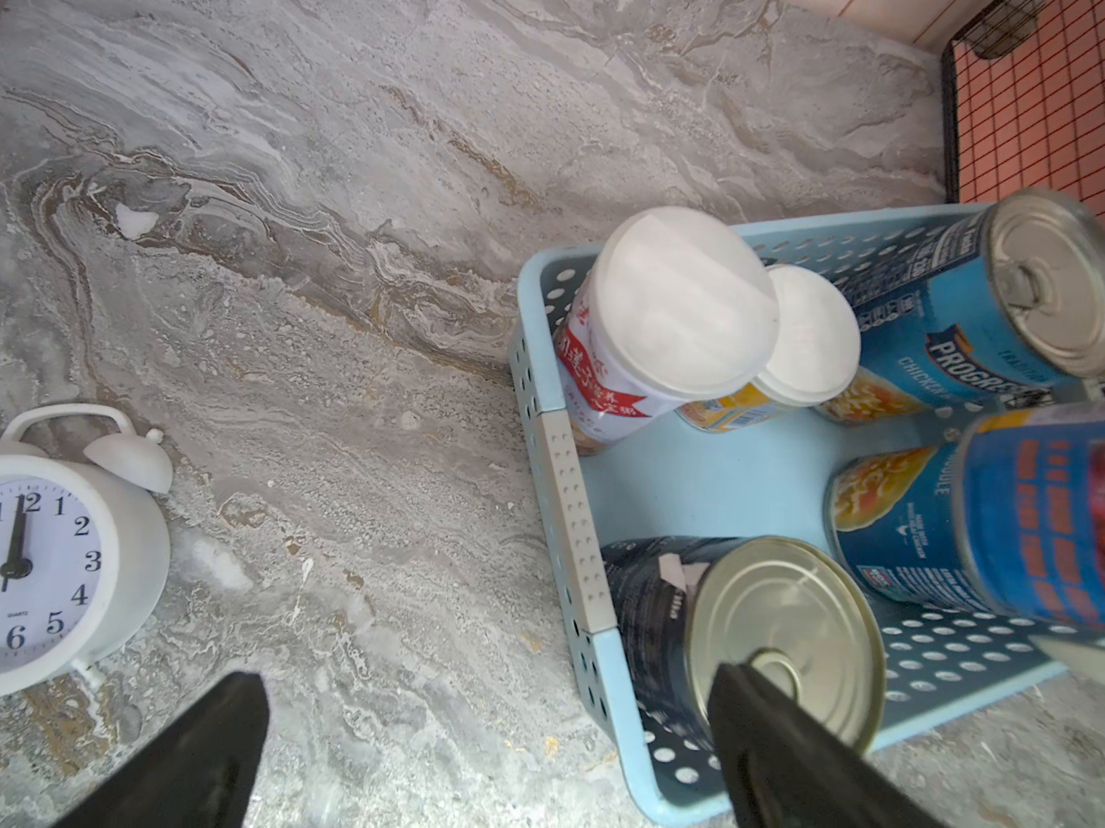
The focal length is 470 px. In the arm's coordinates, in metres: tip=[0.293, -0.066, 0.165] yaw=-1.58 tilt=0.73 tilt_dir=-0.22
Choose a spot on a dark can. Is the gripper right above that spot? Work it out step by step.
Dark can: at (713, 601)
Spot straight below the gripper: (436, 594)
Error right in the picture ≈ 0.082 m
Error up in the picture ≈ 0.007 m
Picture right, in the arm's axes = (cos(yaw), sin(yaw)) = (cos(-1.58), sin(-1.58)) = (-0.009, -1.000)
Picture up, in the arm's axes = (-sin(yaw), cos(yaw)) = (1.000, -0.009)
Move = error right × picture right + error up × picture up = 0.082 × (-0.009, -1.000) + 0.007 × (1.000, -0.009) = (0.006, -0.082) m
Goal = tip + move = (0.293, -0.066) + (0.006, -0.082) = (0.299, -0.148) m
Distance to move = √(0.006² + (-0.082)²) = 0.082 m
Lined up (within 0.02 m)? 0.082 ≥ 0.02, so no
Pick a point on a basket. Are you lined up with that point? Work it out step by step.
Basket: at (685, 481)
Spot straight below the gripper: (436, 594)
Error right in the picture ≈ 0.142 m
Error up in the picture ≈ 0.055 m
Picture right, in the arm's axes = (cos(yaw), sin(yaw)) = (cos(-1.58), sin(-1.58)) = (-0.009, -1.000)
Picture up, in the arm's axes = (-sin(yaw), cos(yaw)) = (1.000, -0.009)
Move = error right × picture right + error up × picture up = 0.142 × (-0.009, -1.000) + 0.055 × (1.000, -0.009) = (0.054, -0.142) m
Goal = tip + move = (0.293, -0.066) + (0.054, -0.142) = (0.347, -0.208) m
Distance to move = √(0.054² + (-0.142)²) = 0.152 m
Lined up (within 0.02 m)? 0.152 ≥ 0.02, so no
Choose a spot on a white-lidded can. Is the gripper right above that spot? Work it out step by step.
White-lidded can: at (666, 334)
Spot straight below the gripper: (436, 594)
Error right in the picture ≈ 0.063 m
Error up in the picture ≈ 0.087 m
Picture right, in the arm's axes = (cos(yaw), sin(yaw)) = (cos(-1.58), sin(-1.58)) = (-0.009, -1.000)
Picture up, in the arm's axes = (-sin(yaw), cos(yaw)) = (1.000, -0.009)
Move = error right × picture right + error up × picture up = 0.063 × (-0.009, -1.000) + 0.087 × (1.000, -0.009) = (0.086, -0.064) m
Goal = tip + move = (0.293, -0.066) + (0.086, -0.064) = (0.379, -0.130) m
Distance to move = √(0.086² + (-0.064)²) = 0.107 m
Lined up (within 0.02 m)? 0.107 ≥ 0.02, so no
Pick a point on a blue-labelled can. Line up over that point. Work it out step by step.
Blue-labelled can: at (1004, 311)
Spot straight below the gripper: (436, 594)
Error right in the picture ≈ 0.222 m
Error up in the picture ≈ 0.111 m
Picture right, in the arm's axes = (cos(yaw), sin(yaw)) = (cos(-1.58), sin(-1.58)) = (-0.009, -1.000)
Picture up, in the arm's axes = (-sin(yaw), cos(yaw)) = (1.000, -0.009)
Move = error right × picture right + error up × picture up = 0.222 × (-0.009, -1.000) + 0.111 × (1.000, -0.009) = (0.109, -0.223) m
Goal = tip + move = (0.293, -0.066) + (0.109, -0.223) = (0.402, -0.289) m
Distance to move = √(0.109² + (-0.223)²) = 0.248 m
Lined up already (within 0.02 m)? 0.248 ≥ 0.02, so no
